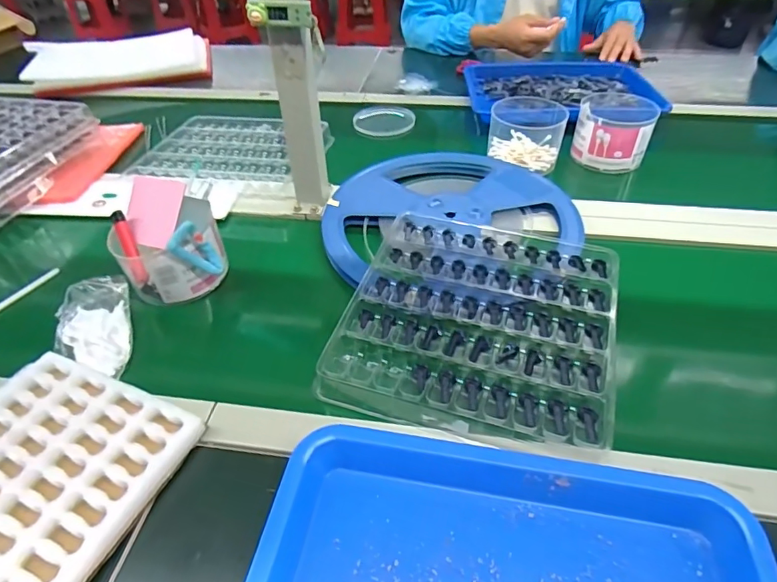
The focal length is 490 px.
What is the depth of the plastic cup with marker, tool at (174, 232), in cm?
55.9
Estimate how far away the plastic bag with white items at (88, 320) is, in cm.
50.8
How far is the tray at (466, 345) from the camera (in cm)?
50.0
